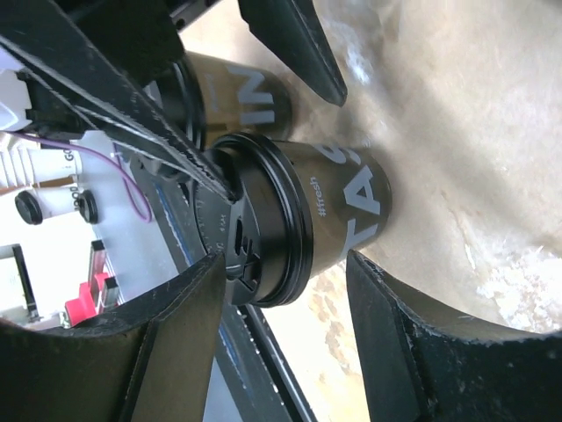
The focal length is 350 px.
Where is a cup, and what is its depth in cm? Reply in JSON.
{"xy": [314, 202], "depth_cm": 15.7}
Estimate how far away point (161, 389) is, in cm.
7.5
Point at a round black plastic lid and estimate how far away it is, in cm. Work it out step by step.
Pixel: (28, 207)
Edge pixels: (21, 193), (36, 224)
Size in pixels = √((36 - 21)² + (224 - 193)²) = 34 px
Actual size ≈ 8.5 cm
Depth = focal length · actual size / size in pixels = 350 · 8.5 / 34 = 87.5 cm
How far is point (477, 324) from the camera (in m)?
0.070
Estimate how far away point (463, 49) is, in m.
0.169
